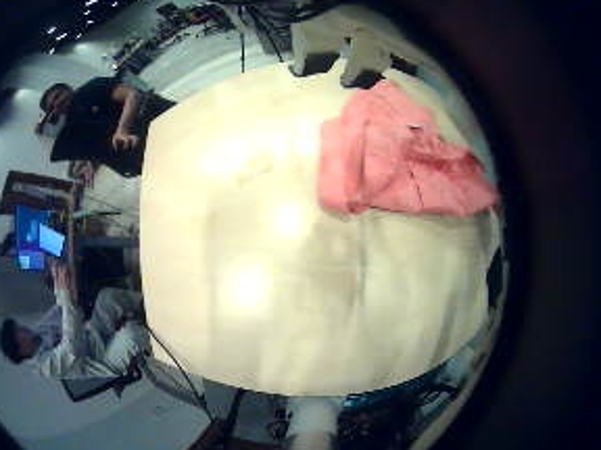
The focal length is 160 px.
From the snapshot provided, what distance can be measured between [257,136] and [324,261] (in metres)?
0.254

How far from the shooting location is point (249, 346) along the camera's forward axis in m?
0.217

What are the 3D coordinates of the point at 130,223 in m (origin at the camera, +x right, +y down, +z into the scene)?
(-1.822, -0.099, 1.036)

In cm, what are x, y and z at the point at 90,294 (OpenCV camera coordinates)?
(-202.4, 67.0, 46.4)

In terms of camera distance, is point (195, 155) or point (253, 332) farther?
point (195, 155)

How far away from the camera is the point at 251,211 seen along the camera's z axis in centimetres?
25.7

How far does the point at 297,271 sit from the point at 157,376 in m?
2.279

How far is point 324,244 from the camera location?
0.821ft

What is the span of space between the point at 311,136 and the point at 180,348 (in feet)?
1.715

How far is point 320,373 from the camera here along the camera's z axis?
0.213 meters

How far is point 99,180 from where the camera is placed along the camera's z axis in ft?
3.922

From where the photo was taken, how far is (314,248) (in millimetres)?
249

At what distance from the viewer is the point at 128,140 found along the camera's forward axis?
0.360 m

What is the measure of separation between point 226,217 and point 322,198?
16.2 centimetres

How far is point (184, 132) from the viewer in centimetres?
29.4

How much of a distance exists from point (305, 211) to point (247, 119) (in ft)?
0.753

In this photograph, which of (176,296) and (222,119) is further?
(222,119)

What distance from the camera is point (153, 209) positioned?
0.260 meters

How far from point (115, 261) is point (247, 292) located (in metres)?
2.113

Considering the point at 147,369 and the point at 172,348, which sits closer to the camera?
the point at 172,348

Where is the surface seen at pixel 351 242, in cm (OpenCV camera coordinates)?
(7.9, 2.5, 25.2)
